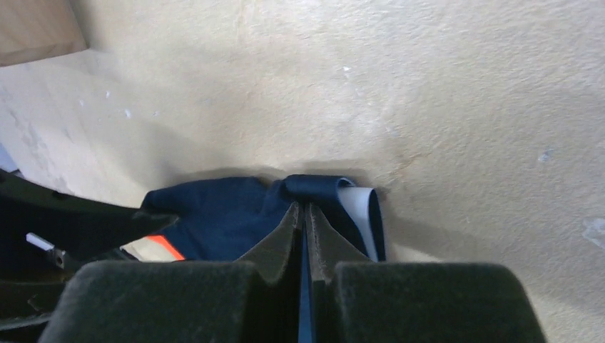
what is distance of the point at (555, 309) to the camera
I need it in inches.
4.4 inches
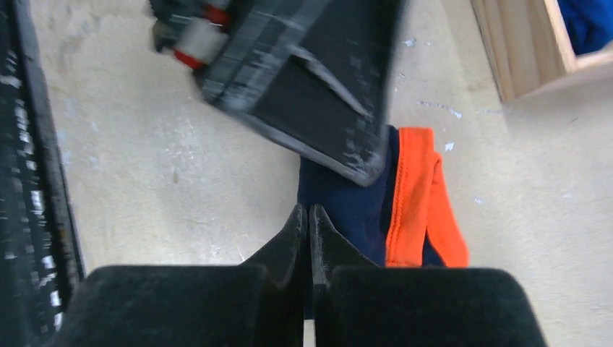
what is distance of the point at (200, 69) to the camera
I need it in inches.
3.1 inches
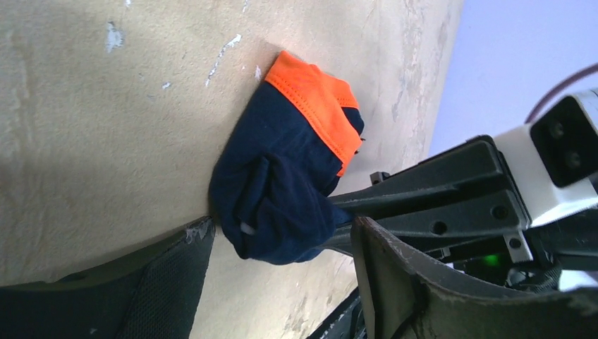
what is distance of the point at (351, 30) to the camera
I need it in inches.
9.2 inches
